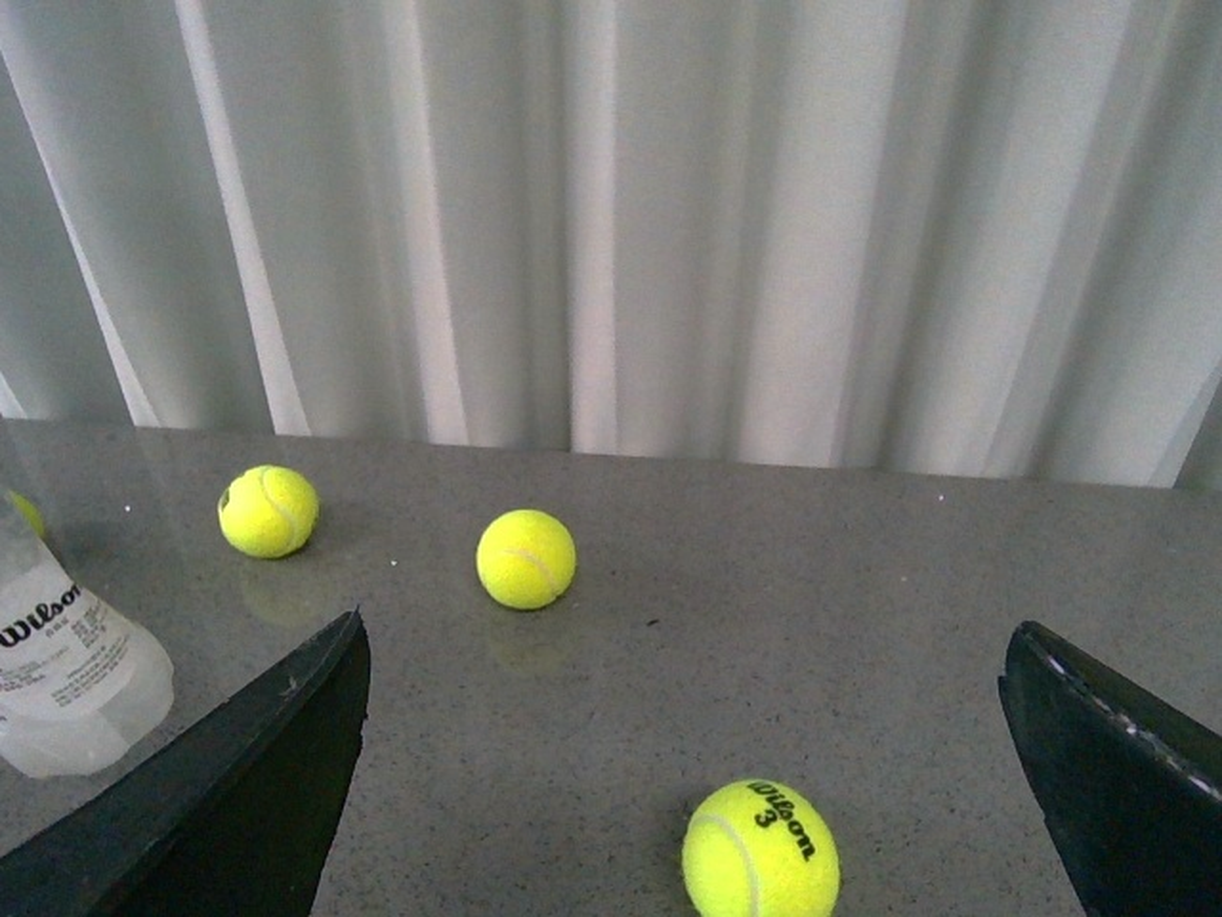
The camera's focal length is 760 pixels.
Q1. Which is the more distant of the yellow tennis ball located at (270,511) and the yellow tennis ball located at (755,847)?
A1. the yellow tennis ball located at (270,511)

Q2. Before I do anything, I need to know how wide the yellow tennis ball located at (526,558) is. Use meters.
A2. 0.067 m

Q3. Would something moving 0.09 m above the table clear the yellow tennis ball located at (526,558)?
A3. yes

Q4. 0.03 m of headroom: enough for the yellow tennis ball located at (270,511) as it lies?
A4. no

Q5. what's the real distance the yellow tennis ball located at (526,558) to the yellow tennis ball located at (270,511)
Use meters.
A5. 0.195 m

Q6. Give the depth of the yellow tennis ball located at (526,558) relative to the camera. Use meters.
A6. 0.499 m

